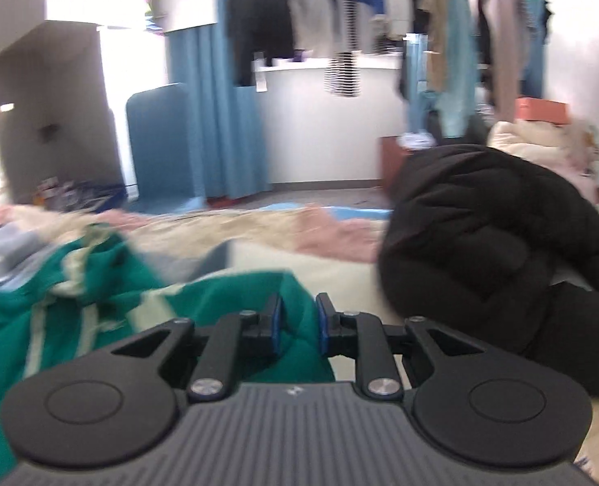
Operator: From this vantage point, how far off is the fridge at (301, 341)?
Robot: Not in the image.
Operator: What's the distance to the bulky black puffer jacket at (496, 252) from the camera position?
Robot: 0.9 feet.
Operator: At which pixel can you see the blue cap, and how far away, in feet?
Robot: No blue cap in view.
